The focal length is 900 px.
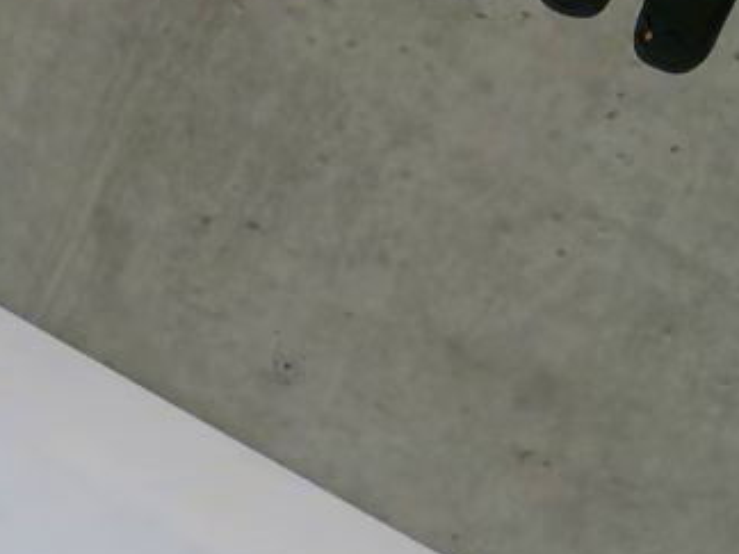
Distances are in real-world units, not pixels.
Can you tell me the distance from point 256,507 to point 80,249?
0.262 meters

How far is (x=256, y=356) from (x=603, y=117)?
1.071 feet

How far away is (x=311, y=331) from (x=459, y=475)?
0.166 metres

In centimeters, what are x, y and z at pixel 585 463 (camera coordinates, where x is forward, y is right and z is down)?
(71.6, 16.6, 14.6)

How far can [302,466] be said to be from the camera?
2.448 ft

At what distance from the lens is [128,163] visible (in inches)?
28.38

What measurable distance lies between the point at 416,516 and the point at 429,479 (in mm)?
34

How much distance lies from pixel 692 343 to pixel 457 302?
17.6 cm

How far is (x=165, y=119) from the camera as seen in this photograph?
2.332 ft

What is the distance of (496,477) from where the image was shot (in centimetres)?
72.8

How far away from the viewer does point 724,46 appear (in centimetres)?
65.2

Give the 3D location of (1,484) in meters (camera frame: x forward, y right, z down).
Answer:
(0.526, -0.222, 0.125)

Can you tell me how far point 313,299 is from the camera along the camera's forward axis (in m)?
0.721

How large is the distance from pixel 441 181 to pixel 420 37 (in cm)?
10.9

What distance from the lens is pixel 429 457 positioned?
0.732 metres

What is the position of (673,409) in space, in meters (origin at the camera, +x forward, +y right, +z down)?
(0.700, 0.229, 0.100)

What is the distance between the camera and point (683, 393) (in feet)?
2.288

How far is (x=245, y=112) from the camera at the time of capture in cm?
70.2
